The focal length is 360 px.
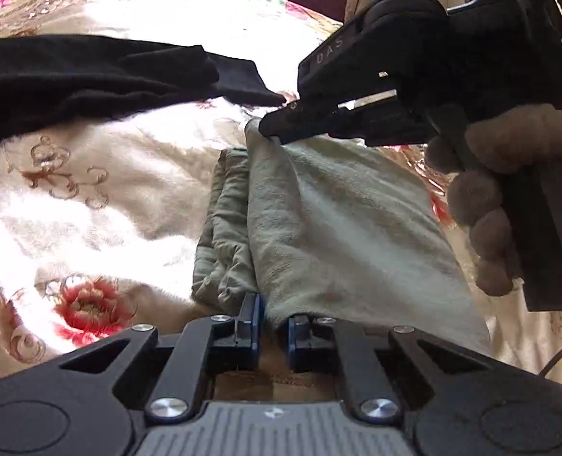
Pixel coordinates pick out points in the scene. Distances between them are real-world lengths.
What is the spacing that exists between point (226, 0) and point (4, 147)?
2.814 feet

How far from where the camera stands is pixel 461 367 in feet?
0.25

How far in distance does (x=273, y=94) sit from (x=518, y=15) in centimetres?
37.7

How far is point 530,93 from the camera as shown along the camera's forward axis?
0.12m

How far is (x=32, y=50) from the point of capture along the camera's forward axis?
0.885ft

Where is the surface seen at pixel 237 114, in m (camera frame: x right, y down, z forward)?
(-0.045, -0.118, 0.362)

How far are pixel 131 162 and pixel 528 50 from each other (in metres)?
0.27

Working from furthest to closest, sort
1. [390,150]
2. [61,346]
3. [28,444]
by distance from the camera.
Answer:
1. [390,150]
2. [61,346]
3. [28,444]

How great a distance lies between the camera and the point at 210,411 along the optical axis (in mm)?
61

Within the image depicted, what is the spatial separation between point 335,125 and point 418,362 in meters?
0.17

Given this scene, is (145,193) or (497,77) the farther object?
(145,193)

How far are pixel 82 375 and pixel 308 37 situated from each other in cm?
89.3

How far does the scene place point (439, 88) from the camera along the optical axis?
145 millimetres

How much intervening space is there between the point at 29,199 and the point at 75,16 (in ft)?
1.25

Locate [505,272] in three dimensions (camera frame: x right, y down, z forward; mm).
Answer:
(98, 20, 135)

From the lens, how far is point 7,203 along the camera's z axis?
195 mm

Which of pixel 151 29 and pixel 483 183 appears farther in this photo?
pixel 151 29

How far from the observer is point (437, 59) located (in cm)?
13.4

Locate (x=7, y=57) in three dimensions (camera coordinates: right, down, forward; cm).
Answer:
(-26.2, -16.3, 24.2)

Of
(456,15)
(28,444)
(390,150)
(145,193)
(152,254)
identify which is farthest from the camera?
(390,150)

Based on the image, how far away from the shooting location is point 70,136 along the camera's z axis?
259 mm

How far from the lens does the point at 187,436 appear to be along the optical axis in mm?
54
